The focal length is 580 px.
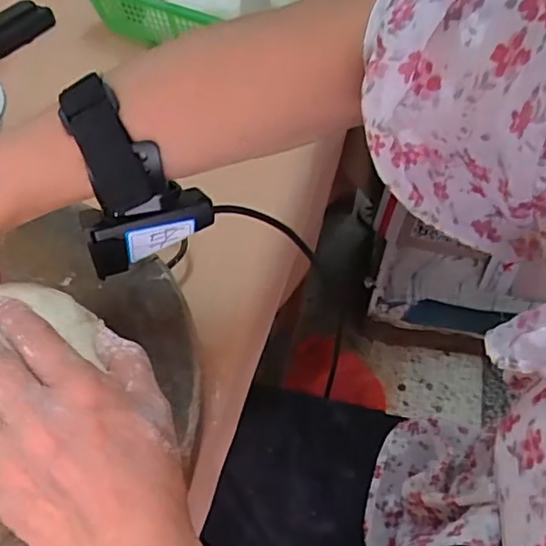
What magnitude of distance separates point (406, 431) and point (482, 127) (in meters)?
0.308

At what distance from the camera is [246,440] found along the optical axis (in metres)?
0.480

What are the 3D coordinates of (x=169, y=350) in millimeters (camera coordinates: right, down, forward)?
(-64, 48, 351)

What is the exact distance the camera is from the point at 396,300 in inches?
46.05

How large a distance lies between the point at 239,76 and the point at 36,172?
10.8 cm

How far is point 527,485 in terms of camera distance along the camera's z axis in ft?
0.783

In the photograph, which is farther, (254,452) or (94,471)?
(254,452)

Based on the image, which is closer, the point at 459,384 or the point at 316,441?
the point at 316,441

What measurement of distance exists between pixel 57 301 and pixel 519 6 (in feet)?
0.786

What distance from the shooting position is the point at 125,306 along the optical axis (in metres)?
0.371

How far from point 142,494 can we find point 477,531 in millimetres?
205

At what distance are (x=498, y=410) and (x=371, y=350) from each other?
26.9 cm

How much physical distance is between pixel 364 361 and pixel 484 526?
35.93 inches

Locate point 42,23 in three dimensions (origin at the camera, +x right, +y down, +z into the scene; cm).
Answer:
(-27.6, -29.7, 68.1)

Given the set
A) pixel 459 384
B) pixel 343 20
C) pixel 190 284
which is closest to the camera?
pixel 343 20

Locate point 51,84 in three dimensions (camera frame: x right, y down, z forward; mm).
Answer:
(-288, -243, 736)

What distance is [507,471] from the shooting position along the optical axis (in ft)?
0.827

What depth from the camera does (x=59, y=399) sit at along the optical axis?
226 millimetres

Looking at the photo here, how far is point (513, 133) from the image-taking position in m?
0.232

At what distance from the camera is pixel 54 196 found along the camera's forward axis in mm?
282

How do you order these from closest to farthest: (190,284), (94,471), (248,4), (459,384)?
1. (94,471)
2. (190,284)
3. (248,4)
4. (459,384)

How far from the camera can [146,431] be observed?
0.239m

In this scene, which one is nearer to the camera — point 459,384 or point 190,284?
point 190,284
